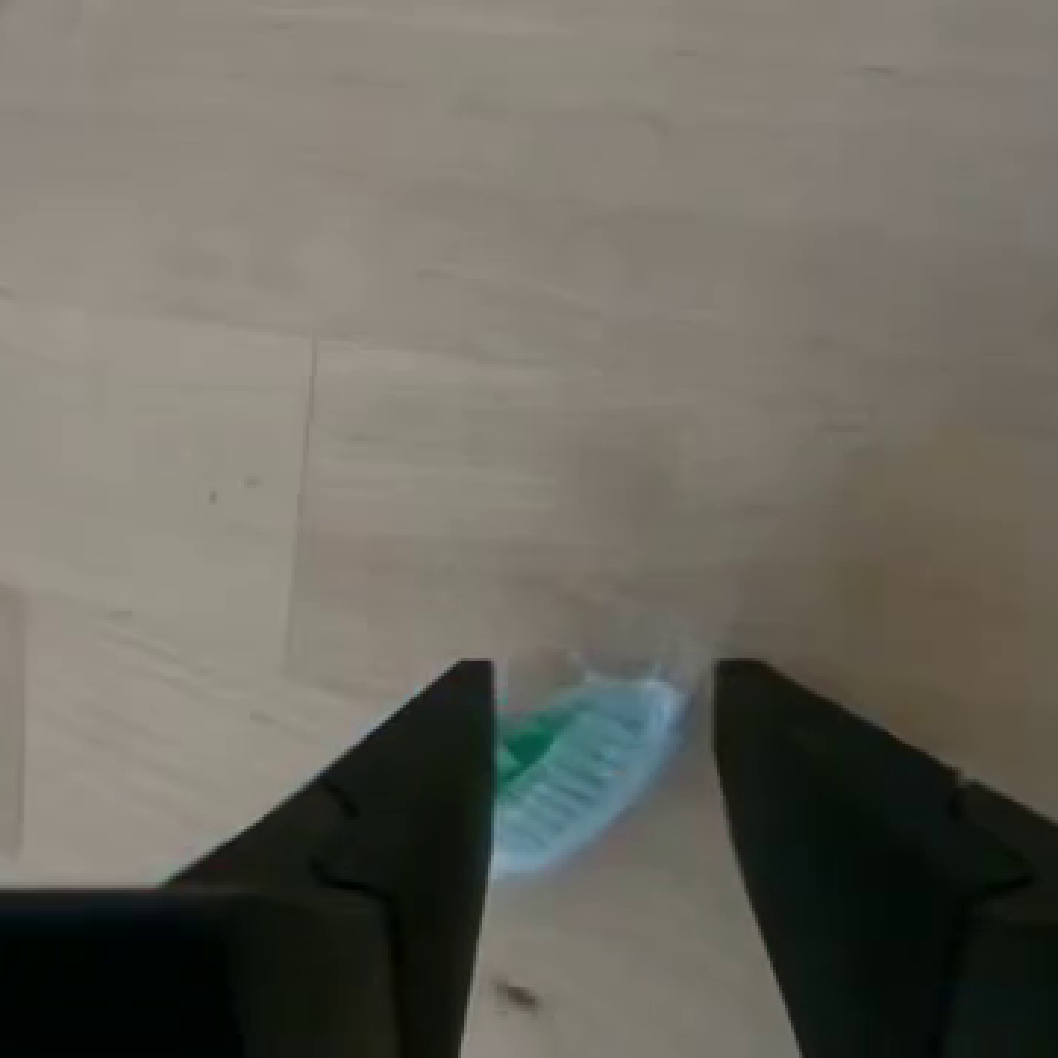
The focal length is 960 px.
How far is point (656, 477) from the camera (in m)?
0.102
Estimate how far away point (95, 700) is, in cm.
13.8
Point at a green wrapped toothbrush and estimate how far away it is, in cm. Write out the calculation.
Location: (577, 759)
Edges: (590, 671), (590, 839)
Size in the image = 839 - 671 = 168 px
Actual size ≈ 1.9 cm
Distance from the camera = focal length · actual size / size in the image = 960 · 1.9 / 168 = 10.9 cm
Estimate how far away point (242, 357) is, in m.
0.120
